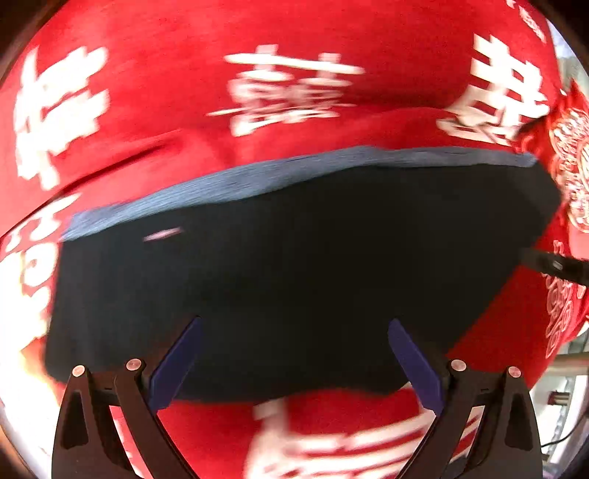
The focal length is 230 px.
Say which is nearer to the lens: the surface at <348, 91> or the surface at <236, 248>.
the surface at <236, 248>
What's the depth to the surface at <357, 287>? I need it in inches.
7 inches
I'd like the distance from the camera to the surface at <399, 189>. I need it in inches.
8 inches
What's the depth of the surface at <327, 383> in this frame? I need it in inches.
6 inches
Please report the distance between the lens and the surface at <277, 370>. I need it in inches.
6 inches
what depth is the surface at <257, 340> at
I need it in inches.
6 inches
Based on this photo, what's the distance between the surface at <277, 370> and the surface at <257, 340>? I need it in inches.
1 inch
